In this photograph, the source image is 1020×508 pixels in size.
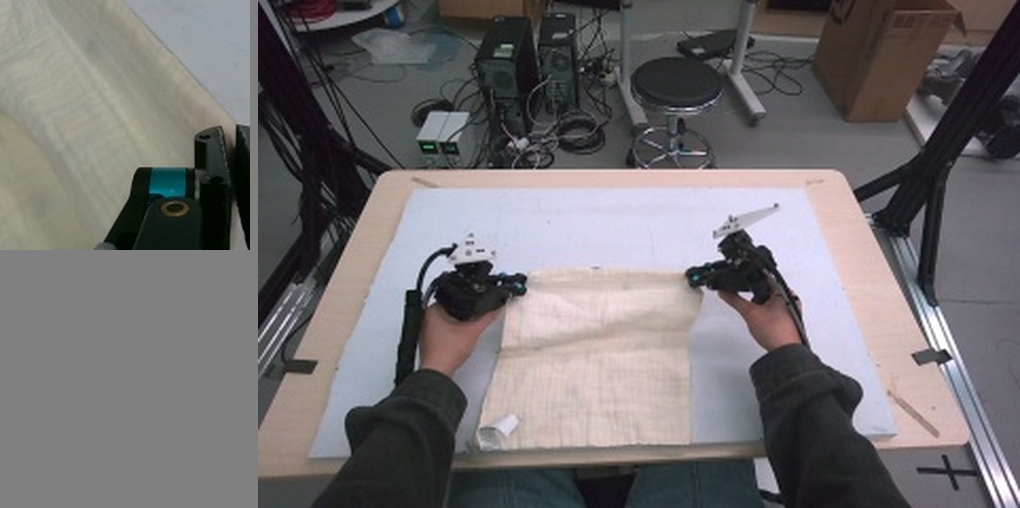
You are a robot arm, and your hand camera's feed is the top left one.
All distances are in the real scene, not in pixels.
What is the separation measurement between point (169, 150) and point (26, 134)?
0.098 metres

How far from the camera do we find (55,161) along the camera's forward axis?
0.683 feet

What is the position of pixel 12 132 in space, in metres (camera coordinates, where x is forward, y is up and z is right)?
(0.233, -0.005, -0.070)

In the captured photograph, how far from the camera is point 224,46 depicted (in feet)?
0.703

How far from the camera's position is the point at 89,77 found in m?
0.228

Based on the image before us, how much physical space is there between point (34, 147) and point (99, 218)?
0.067 metres

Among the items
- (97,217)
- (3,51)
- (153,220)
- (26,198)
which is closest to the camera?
(153,220)

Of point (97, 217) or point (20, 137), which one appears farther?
point (20, 137)

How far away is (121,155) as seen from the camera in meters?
0.192

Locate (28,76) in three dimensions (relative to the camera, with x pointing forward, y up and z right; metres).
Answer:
(0.247, 0.033, -0.064)

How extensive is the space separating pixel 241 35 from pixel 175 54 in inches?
1.80

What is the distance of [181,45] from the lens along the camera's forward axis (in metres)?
0.227

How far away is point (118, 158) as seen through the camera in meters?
0.192

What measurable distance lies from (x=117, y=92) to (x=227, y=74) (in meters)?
0.069

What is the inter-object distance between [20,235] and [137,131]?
0.084 meters

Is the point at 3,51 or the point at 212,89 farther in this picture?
the point at 3,51

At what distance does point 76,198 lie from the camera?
0.192 metres

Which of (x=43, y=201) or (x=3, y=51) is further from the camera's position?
(x=3, y=51)

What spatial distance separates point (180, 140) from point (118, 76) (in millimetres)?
63

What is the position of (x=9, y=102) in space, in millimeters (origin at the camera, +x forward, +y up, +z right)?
(242, 15, -74)

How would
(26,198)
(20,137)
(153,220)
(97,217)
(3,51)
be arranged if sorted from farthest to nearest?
(3,51), (20,137), (26,198), (97,217), (153,220)

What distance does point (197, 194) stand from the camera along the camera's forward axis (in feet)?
0.263

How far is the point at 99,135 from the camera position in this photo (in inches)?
8.04
